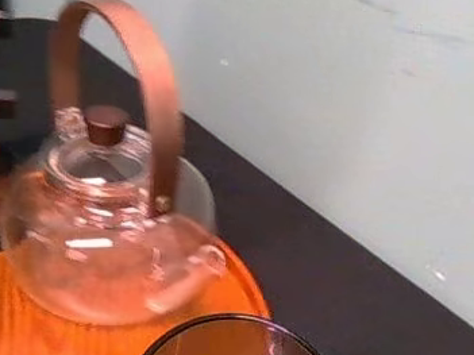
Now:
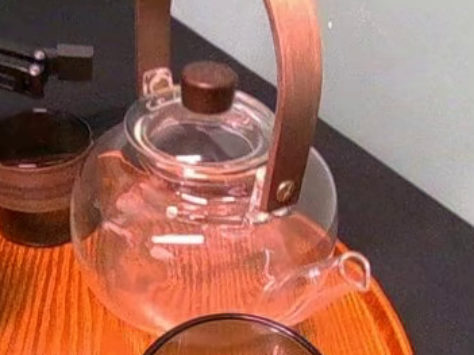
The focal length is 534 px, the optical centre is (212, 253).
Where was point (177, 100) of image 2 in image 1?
[84, 135]
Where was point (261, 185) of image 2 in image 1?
[145, 200]
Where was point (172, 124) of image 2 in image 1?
[80, 154]
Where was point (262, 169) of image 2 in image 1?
[146, 188]
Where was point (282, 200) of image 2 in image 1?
[161, 210]
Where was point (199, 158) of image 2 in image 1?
[101, 180]
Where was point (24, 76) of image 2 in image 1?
out of view
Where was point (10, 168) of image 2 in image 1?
out of view
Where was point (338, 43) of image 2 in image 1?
[230, 76]
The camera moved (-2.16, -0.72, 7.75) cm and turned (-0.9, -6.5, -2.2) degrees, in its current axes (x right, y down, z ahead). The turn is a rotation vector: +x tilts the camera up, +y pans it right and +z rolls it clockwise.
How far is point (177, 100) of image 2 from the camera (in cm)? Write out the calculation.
Same point in image 1: (84, 135)
Lens distortion: small
With the camera's turn undone = (84, 135) rotated by (0.9, 6.5, 2.2) degrees = (151, 125)
Parallax in x = 151 - 177 = -26 px
Pixels from centre = 151 - 212 = -61 px
Depth = (focal length * move right - pixels from centre * move ahead) / parallax = (534 * (-2.16) - (-61) * 7.75) / (-26) = (-1153.44 - (-472.75)) / (-26) = -680.69 / (-26) = 26.2 cm
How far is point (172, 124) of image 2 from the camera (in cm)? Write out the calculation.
Same point in image 1: (80, 154)
Lens distortion: small
With the camera's turn undone = (80, 154) rotated by (0.9, 6.5, 2.2) degrees = (146, 144)
Parallax in x = 146 - 172 = -26 px
Pixels from centre = 146 - 212 = -66 px
Depth = (focal length * move right - pixels from centre * move ahead) / parallax = (534 * (-2.16) - (-66) * 7.75) / (-26) = (-1153.44 - (-511.5)) / (-26) = -641.94 / (-26) = 24.7 cm
